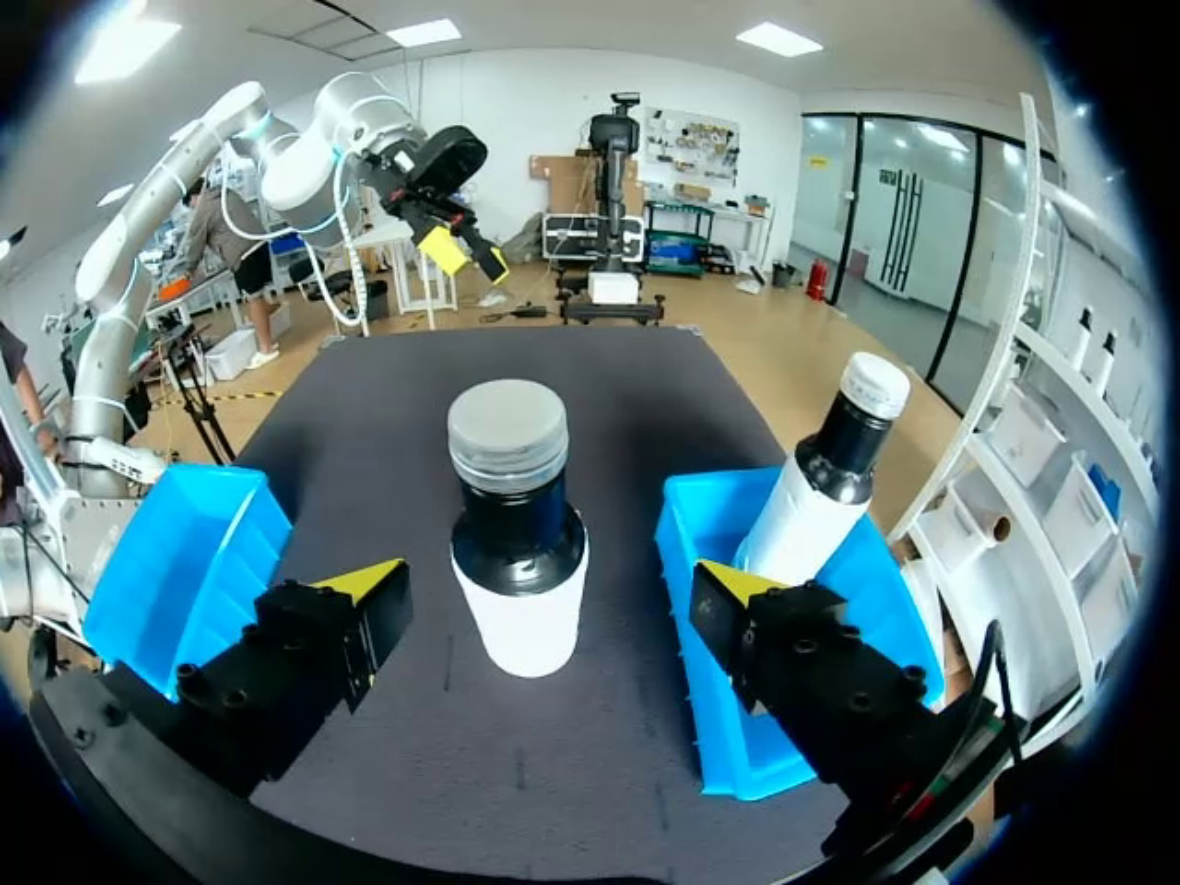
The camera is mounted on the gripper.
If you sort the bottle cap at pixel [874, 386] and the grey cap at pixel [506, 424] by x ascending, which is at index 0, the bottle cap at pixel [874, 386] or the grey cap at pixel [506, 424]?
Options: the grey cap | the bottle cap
the grey cap
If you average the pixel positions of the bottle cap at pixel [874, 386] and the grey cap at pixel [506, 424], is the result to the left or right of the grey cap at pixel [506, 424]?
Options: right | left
right
